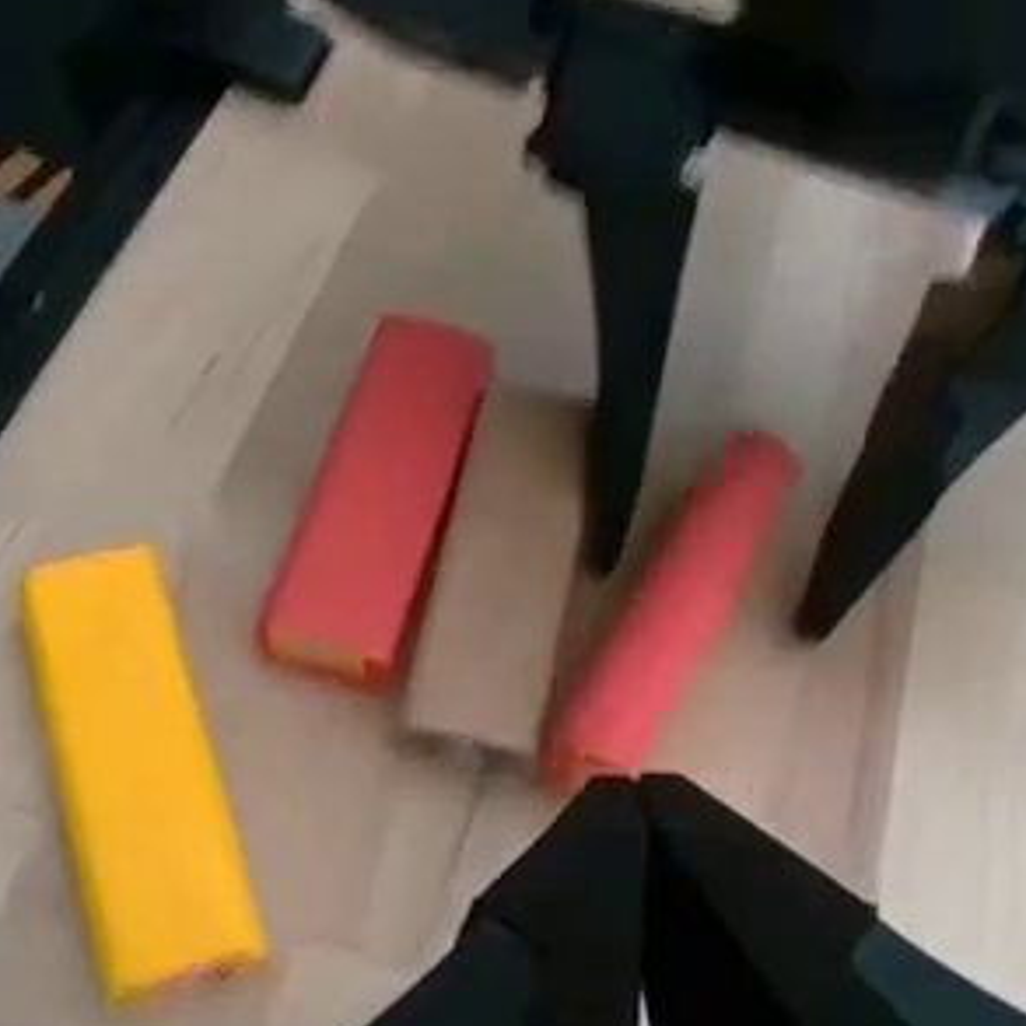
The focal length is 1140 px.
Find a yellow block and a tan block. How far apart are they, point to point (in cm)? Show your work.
Yellow block: at (141, 768), depth ≈ 17.7 cm
Tan block: at (484, 614), depth ≈ 20.1 cm
Gap in the image plane ≈ 5.8 cm
Depth gap = 20.1 - 17.7 = 2.4 cm
Straight-line distance = √(gap in the image plane² + depth gap²) = √(5.8² + 2.4²) = 6.3 cm
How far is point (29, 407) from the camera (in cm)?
22.3
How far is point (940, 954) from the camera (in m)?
0.19
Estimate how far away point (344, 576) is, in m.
0.20
